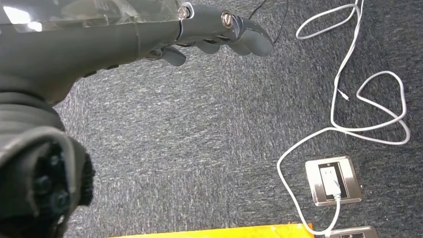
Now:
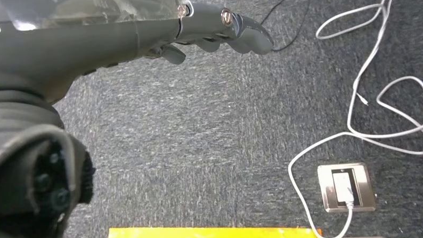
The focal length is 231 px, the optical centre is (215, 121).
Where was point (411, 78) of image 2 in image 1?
[387, 73]
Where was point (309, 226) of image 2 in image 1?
[300, 221]
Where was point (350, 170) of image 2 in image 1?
[336, 163]
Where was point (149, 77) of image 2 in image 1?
[136, 84]
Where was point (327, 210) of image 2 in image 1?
[317, 204]
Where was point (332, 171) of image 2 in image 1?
[319, 166]
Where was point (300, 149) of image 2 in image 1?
[287, 147]
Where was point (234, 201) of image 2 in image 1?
[226, 202]
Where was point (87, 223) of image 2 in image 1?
[78, 235]
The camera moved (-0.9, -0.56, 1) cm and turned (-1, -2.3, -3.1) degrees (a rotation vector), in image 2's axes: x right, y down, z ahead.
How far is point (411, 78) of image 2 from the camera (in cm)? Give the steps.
Match in image 1: (387, 73)
Lens distortion: small
With the camera's turn undone = (387, 73) rotated by (1, 2.3, 3.1) degrees = (405, 77)
Disparity in x = 405 − 411 = -6 px, too small to triangulate
Depth by eye ≈ 66.0 cm
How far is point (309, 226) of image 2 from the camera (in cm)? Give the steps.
Match in image 1: (300, 221)
Lens distortion: small
With the camera's turn undone = (300, 221) rotated by (1, 2.3, 3.1) degrees = (304, 222)
Disparity in x = 304 − 309 = -5 px, too small to triangulate
Depth by eye ≈ 61.8 cm
